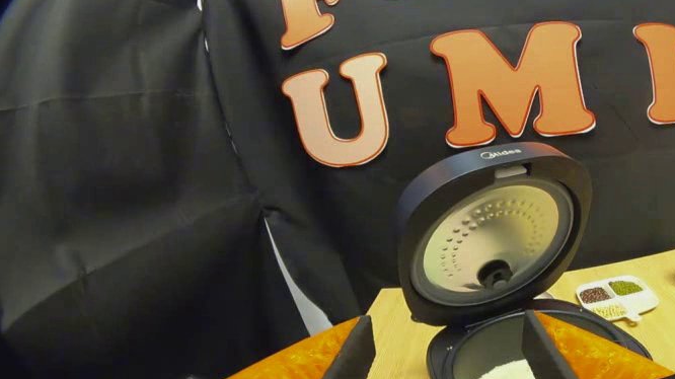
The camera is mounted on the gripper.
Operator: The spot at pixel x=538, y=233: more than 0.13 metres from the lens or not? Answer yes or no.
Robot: Yes
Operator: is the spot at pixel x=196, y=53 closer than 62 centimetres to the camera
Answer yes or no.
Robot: No
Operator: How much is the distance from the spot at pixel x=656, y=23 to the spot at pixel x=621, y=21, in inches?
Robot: About 4.3 inches
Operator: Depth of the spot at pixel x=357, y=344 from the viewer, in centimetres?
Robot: About 12.8 centimetres
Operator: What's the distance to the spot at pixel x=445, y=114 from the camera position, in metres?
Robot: About 0.705 metres
